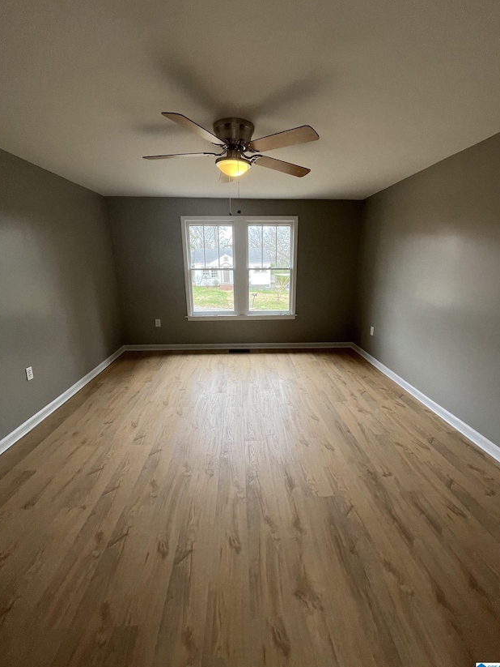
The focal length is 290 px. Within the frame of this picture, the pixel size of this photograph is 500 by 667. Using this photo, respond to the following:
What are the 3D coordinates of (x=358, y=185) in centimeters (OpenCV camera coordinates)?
(132, -181, 349)

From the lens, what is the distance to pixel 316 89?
1.53 m

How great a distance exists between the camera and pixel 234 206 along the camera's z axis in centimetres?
432

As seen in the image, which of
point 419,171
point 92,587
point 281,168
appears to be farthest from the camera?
point 419,171

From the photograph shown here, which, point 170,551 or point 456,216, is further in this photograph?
point 456,216

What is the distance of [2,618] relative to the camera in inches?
48.3

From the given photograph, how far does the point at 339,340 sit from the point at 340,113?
142 inches

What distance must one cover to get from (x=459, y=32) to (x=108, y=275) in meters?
4.24

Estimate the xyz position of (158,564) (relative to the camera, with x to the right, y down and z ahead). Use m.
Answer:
(-0.45, 1.13, 1.44)

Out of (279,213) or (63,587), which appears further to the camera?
(279,213)

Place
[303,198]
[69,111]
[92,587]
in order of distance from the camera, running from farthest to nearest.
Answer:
1. [303,198]
2. [69,111]
3. [92,587]

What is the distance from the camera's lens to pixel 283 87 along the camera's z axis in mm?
1510

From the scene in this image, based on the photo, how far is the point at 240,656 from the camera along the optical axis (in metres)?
1.10

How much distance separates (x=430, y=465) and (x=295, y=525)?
45.8 inches

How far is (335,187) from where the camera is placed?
3.63 m

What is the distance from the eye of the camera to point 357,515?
1.69 metres

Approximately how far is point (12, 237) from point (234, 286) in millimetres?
2800

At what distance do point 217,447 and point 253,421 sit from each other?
1.61 feet

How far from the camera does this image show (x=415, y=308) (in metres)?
3.12

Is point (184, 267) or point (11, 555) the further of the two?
point (184, 267)

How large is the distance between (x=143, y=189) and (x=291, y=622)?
4.24m

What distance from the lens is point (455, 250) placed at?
2.53m

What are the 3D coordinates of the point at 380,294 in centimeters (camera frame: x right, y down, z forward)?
(177, -53, 388)
